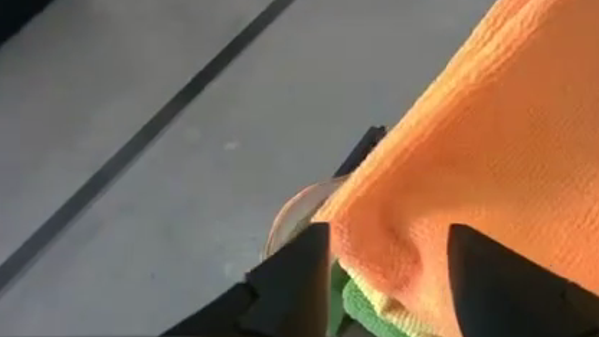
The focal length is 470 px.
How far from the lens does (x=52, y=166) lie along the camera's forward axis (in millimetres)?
1602

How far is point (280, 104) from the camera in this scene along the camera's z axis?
143.6cm

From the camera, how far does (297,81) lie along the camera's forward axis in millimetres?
1463

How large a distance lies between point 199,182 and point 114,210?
0.272m

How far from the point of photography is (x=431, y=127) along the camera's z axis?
0.138 metres

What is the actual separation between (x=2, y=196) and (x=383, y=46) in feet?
4.318

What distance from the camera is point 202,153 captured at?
4.709 ft

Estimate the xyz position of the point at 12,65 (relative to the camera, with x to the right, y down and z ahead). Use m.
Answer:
(-1.129, -0.409, 1.947)

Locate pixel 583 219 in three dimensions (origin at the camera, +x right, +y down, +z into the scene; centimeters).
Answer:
(8.9, 1.6, 13.7)

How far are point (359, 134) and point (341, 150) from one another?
0.218 ft

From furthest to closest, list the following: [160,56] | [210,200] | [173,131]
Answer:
[160,56], [173,131], [210,200]

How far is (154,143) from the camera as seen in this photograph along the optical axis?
1.516 m

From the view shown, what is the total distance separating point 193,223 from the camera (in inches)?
51.89

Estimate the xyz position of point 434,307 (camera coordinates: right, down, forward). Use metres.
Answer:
(0.039, 0.040, 0.131)

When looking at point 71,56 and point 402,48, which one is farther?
point 71,56

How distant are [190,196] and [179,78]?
479 millimetres

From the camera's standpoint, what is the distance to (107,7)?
77.50 inches

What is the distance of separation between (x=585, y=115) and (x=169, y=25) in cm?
181.9

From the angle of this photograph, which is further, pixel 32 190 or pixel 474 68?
pixel 32 190

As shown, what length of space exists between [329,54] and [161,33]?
0.685m

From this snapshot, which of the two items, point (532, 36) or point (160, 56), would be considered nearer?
point (532, 36)

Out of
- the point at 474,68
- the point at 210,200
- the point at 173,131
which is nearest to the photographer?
the point at 474,68

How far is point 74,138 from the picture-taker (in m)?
1.635
